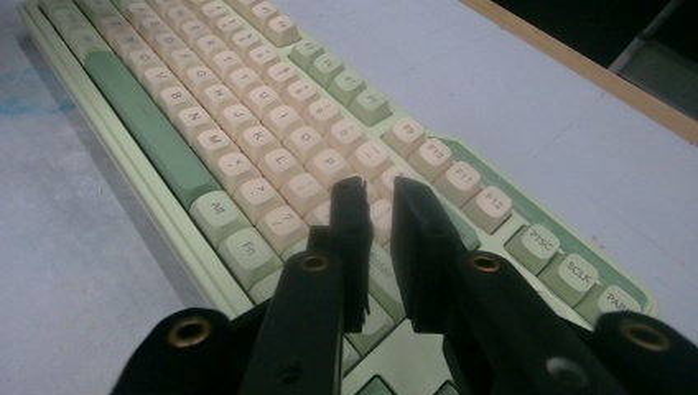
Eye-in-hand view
<question>Estimate the distance between the camera and the surface at (204, 305). Give it in cm. Roughly is fine. Number only.</question>
<answer>15</answer>
<question>Which one is closer to the lens, the surface at (680, 285) or the surface at (298, 165), in this image?</question>
<answer>surface at (298, 165)</answer>
<question>Give me the range from the camera to the surface at (377, 137). Give it in cm. Roughly is fine. Number only.</question>
<answer>19</answer>
<question>How far off is the surface at (221, 277) from whoever took this picture? Give it in cm. Roughly is fine. Number only.</question>
<answer>14</answer>
<question>Please tell me the depth of the surface at (445, 28) as seen from the camera. Give it in cm. Roughly is fine. Number only.</question>
<answer>35</answer>
